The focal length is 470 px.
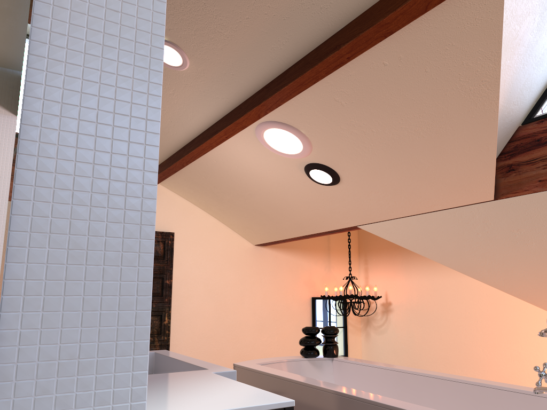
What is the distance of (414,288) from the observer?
4.61 metres

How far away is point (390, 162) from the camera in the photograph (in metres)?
2.59

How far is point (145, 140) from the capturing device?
63cm

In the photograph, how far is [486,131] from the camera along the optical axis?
210 centimetres

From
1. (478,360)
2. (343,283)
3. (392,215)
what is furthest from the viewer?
(343,283)

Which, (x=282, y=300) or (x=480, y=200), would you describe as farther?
(x=282, y=300)

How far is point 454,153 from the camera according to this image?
2309 mm

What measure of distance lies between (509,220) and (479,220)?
0.53 ft

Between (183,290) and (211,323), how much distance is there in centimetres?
40

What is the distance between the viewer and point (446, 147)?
2298 millimetres

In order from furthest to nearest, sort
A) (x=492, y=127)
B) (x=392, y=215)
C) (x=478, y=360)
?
(x=478, y=360)
(x=392, y=215)
(x=492, y=127)

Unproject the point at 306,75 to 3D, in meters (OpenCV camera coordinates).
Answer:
(0.15, -0.67, 2.14)

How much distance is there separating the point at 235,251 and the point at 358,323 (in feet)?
5.48

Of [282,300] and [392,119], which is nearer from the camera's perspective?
[392,119]

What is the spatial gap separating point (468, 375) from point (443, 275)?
2.88 feet

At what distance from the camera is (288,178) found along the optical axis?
10.6 feet

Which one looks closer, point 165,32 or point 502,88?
point 502,88

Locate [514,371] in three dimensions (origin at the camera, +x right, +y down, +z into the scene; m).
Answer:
(1.88, 1.15, 3.70)

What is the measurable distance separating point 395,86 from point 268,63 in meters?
0.61

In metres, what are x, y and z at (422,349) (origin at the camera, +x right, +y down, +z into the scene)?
(1.41, 1.19, 4.47)

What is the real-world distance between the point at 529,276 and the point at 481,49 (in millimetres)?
1402

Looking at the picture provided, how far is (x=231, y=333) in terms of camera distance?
4409mm

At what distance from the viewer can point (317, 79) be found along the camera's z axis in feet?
7.14
